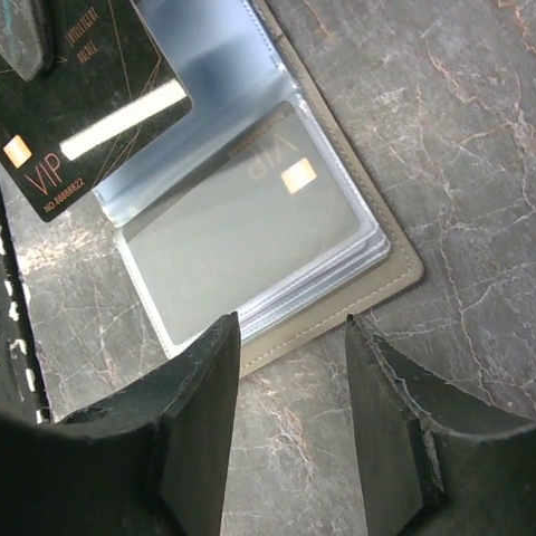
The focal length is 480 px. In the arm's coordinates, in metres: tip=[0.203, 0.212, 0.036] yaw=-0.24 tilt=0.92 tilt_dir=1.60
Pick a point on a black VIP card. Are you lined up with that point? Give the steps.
Black VIP card: at (64, 123)
Going straight down, the gripper lands at: (315, 315)
Gap right in the image ≈ -0.077 m
Gap up in the image ≈ 0.066 m
Image right, in the arm's axes = (cos(yaw), sin(yaw)) = (cos(-0.24), sin(-0.24)) = (0.971, -0.238)
Image up, in the arm's axes = (-sin(yaw), cos(yaw)) = (0.238, 0.971)
Move = gap right · image right + gap up · image up = -0.077 · (0.971, -0.238) + 0.066 · (0.238, 0.971) = (-0.059, 0.082) m
Target = tip + move = (0.203, 0.212) + (-0.059, 0.082) = (0.144, 0.294) m
Distance to move = √((-0.059)² + 0.082²) = 0.101 m
Lined up (within 0.02 m)? 0.101 ≥ 0.02, so no
